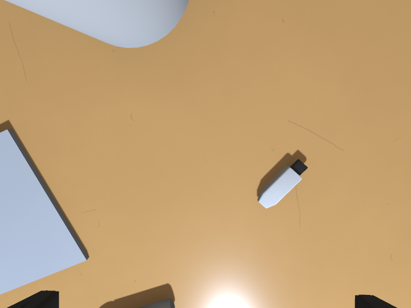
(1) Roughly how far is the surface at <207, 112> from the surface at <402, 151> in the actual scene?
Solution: 121 mm
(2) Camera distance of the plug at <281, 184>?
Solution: 168 mm
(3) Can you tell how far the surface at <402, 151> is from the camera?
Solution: 167 mm
